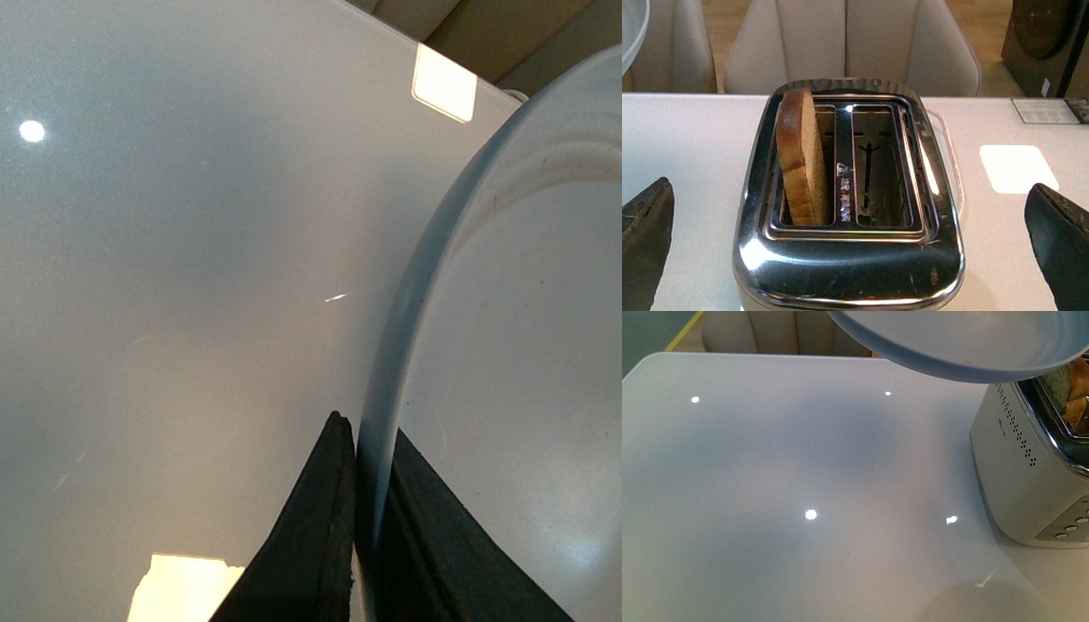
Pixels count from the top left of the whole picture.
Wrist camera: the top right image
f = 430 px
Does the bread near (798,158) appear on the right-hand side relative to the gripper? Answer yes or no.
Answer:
no
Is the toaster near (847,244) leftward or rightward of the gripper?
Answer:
Looks like right.
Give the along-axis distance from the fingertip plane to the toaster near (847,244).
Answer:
About 11.8cm.
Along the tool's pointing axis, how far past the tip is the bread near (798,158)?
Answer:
17.1cm along the approach axis.
